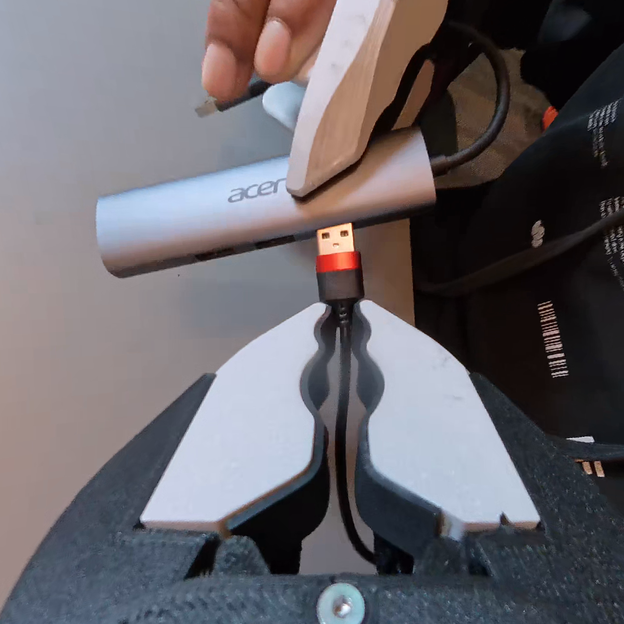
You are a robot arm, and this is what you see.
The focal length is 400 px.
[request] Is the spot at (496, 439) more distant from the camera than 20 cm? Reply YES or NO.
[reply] NO
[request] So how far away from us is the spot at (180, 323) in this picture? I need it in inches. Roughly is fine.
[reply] 8
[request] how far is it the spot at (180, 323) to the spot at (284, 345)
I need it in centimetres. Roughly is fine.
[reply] 13
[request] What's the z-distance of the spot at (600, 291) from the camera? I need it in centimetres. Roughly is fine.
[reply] 22
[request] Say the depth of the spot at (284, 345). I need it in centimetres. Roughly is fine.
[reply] 10
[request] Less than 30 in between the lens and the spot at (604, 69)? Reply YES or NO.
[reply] YES
